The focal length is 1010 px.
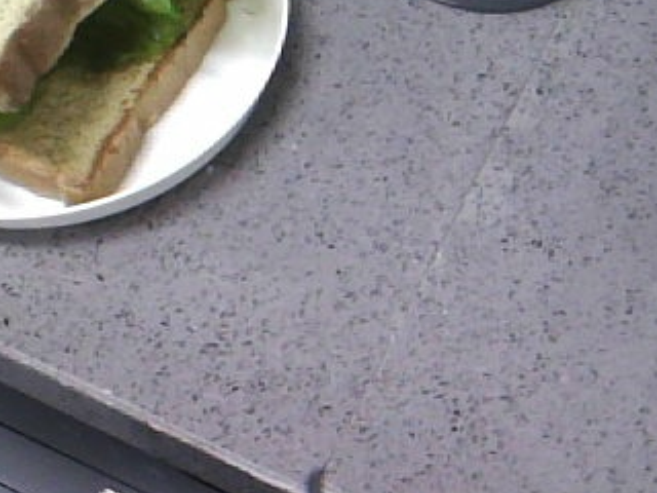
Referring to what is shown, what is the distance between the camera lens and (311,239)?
0.352m

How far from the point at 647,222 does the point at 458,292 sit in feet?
0.230

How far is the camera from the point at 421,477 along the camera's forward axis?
12.05 inches

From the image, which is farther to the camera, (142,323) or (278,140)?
(278,140)

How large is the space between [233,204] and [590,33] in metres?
0.153

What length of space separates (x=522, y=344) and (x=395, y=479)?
6.2 centimetres

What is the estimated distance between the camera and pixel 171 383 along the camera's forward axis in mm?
324

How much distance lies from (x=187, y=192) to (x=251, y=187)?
0.023 meters

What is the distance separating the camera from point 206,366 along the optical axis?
1.073 ft

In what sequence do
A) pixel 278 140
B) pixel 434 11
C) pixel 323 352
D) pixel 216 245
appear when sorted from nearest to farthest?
1. pixel 323 352
2. pixel 216 245
3. pixel 278 140
4. pixel 434 11

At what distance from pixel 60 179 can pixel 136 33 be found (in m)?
0.062

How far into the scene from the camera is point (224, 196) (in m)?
0.361

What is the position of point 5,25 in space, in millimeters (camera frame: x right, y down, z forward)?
(-99, -67, 311)

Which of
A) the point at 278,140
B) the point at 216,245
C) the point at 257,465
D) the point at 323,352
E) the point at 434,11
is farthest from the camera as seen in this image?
the point at 434,11

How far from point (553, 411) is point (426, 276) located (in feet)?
0.202

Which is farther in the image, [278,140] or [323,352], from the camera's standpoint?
[278,140]

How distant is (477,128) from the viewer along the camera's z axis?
0.375m

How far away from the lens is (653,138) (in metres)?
0.371

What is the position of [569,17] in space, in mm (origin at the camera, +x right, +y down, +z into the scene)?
(92, -87, 402)

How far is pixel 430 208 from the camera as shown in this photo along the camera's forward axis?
14.07 inches

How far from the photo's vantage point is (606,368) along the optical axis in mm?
324

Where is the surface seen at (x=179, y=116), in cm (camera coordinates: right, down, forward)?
(-5.5, -4.8, 37.5)

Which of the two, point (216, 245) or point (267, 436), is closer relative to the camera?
point (267, 436)
